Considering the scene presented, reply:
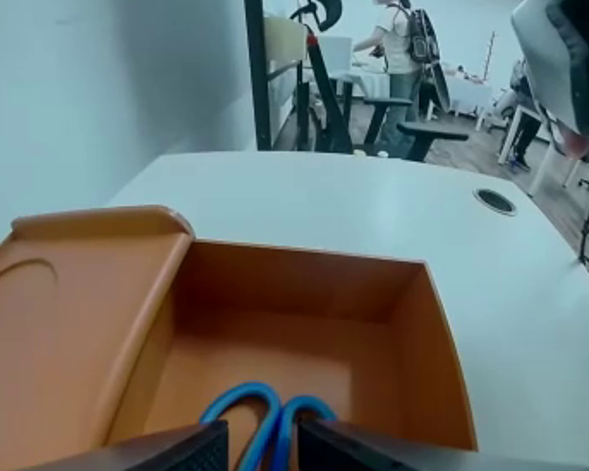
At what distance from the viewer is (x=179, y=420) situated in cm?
9.8

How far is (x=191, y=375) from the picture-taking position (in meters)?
0.119

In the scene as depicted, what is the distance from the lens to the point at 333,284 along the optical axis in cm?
13.9

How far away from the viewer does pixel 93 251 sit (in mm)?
109

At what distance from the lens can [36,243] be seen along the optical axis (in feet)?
0.375

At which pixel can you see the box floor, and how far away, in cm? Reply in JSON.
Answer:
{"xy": [306, 356], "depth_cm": 13.5}

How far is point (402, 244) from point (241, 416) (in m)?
0.196

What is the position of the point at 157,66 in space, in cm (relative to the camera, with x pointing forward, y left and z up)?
(63.1, 35.8, 49.3)

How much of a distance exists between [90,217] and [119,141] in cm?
53.5

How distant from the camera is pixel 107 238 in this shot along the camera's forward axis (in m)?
0.117

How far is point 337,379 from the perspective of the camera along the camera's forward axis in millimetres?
126

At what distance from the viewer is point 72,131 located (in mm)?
387

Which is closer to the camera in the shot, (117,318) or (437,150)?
(117,318)

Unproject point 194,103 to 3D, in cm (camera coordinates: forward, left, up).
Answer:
(88.2, 34.1, 48.9)

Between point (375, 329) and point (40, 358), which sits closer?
point (40, 358)

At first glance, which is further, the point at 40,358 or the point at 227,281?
the point at 227,281

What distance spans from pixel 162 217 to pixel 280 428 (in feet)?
0.406

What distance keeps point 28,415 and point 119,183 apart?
0.610 m
